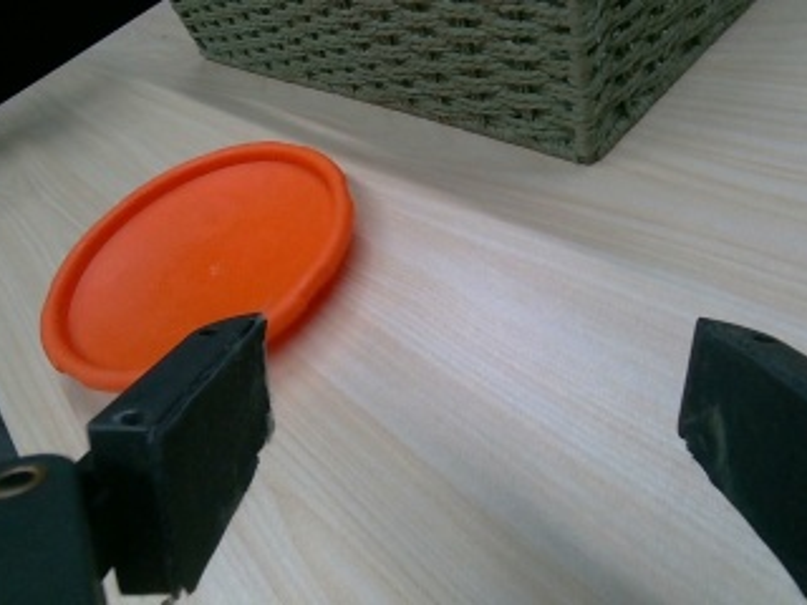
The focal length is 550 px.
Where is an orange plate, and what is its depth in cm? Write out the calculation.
Pixel: (218, 245)
Edges: (43, 311), (352, 211)
Size in the image = √((352 − 43)² + (311 − 211)²) = 325 px
Physical size ≈ 15.1 cm
Distance = focal length × physical size / size in the image = 550 × 15.1 / 325 = 25.6 cm
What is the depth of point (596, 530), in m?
0.143
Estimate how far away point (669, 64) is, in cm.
23.8
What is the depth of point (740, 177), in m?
0.201
